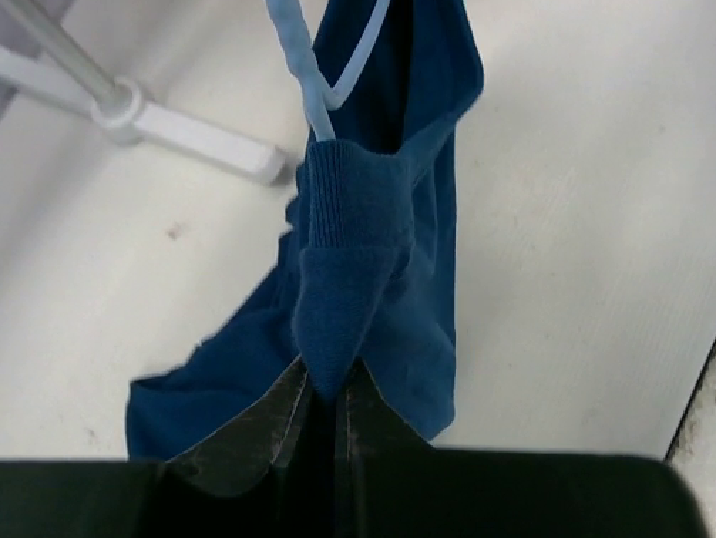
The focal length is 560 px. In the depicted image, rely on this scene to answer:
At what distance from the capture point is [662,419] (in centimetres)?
39.2

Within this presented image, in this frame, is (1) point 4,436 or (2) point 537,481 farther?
(1) point 4,436

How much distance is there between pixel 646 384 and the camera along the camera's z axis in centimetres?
40.0

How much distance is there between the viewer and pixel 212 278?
49.1 centimetres

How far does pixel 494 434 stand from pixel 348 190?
1.099ft

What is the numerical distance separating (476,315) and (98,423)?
336mm

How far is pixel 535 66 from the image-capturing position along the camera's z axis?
48.9cm

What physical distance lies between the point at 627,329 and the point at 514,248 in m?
0.103

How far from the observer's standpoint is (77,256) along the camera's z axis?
20.69 inches

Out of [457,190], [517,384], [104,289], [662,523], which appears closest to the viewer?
[662,523]

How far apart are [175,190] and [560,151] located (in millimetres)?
343

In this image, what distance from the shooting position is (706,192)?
432mm

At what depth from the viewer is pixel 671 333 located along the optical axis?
1.336 ft

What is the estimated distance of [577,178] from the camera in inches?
17.88

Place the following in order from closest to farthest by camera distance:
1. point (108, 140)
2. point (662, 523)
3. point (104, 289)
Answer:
point (662, 523) < point (104, 289) < point (108, 140)

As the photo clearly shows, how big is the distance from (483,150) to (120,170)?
344 millimetres

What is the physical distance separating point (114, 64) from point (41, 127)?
0.328 ft

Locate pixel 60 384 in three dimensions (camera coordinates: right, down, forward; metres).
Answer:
(-0.270, 0.105, 0.491)

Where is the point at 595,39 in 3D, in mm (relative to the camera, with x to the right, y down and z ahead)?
(202, -195, 486)

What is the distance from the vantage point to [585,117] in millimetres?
467

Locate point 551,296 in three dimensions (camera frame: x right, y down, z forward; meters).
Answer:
(0.149, 0.022, 0.431)

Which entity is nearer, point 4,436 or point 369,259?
point 369,259

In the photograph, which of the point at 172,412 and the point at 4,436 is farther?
the point at 4,436
